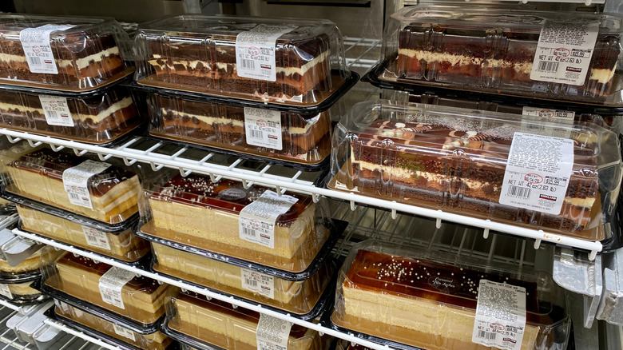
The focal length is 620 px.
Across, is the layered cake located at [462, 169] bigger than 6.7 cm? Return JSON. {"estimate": true}
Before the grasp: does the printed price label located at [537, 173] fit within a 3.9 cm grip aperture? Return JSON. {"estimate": false}
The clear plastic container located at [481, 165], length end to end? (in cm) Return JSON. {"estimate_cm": 32.8}
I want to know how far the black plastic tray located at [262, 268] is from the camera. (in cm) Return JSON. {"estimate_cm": 85.2}
